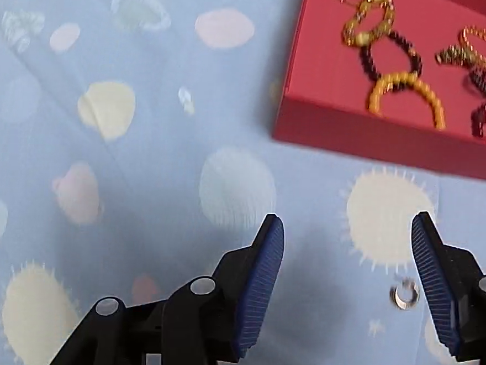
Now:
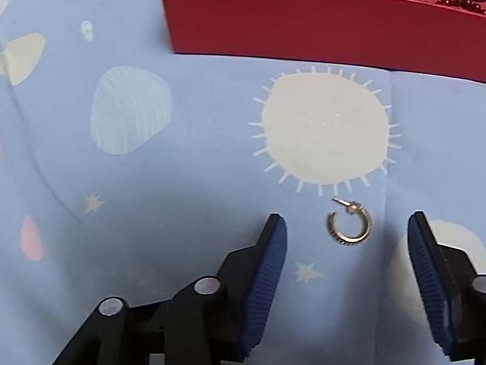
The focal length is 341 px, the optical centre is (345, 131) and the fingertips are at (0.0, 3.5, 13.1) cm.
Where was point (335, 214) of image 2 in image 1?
[396, 287]
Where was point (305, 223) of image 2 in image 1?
[375, 293]
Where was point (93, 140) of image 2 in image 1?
[204, 214]
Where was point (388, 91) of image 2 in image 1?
[437, 193]
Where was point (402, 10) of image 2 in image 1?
[454, 143]
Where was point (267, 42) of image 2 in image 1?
[351, 145]
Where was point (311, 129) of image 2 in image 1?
[382, 222]
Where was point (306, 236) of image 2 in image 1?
[376, 302]
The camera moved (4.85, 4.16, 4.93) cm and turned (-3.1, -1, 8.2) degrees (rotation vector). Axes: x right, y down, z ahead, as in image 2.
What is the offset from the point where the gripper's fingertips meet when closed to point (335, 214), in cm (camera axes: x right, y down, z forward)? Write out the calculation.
Match in image 1: (396, 287)
Lens distortion: too large to triangulate
Depth by eye ≈ 13.4 cm
Right of the camera = (x − centre x) × depth ÷ focal length = (335 − 345) × 13.4 ÷ 341 = -0.4 cm
Down from the camera = (y − centre y) × depth ÷ focal length = (214 − 131) × 13.4 ÷ 341 = 3.3 cm
Offset = (right, down, depth) − fingertips = (-0.4, 3.3, 13.4) − (0.0, 3.5, 13.1) = (-0.4, -0.2, 0.3) cm
Between the fingers? yes
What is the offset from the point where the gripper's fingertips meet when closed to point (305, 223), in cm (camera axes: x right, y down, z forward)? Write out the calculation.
Match in image 1: (375, 293)
Lens distortion: too large to triangulate
Depth by eye ≈ 13.2 cm
Right of the camera = (x − centre x) × depth ÷ focal length = (305 − 345) × 13.2 ÷ 341 = -1.5 cm
Down from the camera = (y − centre y) × depth ÷ focal length = (223 − 131) × 13.2 ÷ 341 = 3.6 cm
Offset = (right, down, depth) − fingertips = (-1.5, 3.6, 13.2) − (0.0, 3.5, 13.1) = (-1.5, 0.1, 0.1) cm
Between the fingers? yes
